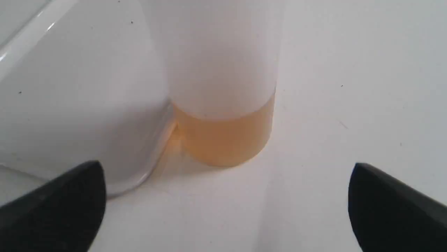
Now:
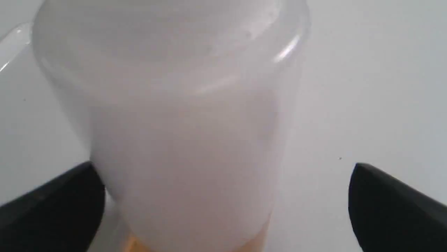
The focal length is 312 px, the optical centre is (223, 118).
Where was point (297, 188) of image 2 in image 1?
[304, 109]
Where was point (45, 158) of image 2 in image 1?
[112, 75]
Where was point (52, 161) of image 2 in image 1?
[117, 78]
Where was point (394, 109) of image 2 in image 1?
[398, 58]
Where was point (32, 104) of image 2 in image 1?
[100, 36]
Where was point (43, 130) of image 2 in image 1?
[109, 55]
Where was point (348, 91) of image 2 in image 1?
[360, 41]
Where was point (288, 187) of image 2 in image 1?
[297, 108]
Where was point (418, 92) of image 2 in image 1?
[422, 45]
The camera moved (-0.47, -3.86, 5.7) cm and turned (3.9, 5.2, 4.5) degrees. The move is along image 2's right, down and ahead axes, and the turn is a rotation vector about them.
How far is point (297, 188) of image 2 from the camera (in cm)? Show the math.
Same point in image 1: (304, 109)
Lens distortion: small
With the camera's turn undone = (304, 109) rotated by (-3.9, -5.2, -4.5) degrees = (274, 125)
Shift in y = 125 - 188 = -63 px
Pixels from centre = 125 - 118 = 7 px
Depth = (focal length * move down - pixels from centre * move ahead) / shift = (312 * (-3.86) - 7 * 5.7) / (-63) = (-1204.32 - 39.9) / (-63) = -1244.22 / (-63) = 19.7 cm
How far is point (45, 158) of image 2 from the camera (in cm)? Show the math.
Same point in image 1: (112, 75)
Lens distortion: small
With the camera's turn undone = (112, 75) rotated by (-3.9, -5.2, -4.5) degrees = (77, 105)
Shift in y = 105 - 158 = -53 px
Pixels from centre = 105 - 118 = -13 px
Depth = (focal length * move down - pixels from centre * move ahead) / shift = (312 * (-3.86) - (-13) * 5.7) / (-53) = (-1204.32 - (-74.1)) / (-53) = -1130.22 / (-53) = 21.3 cm
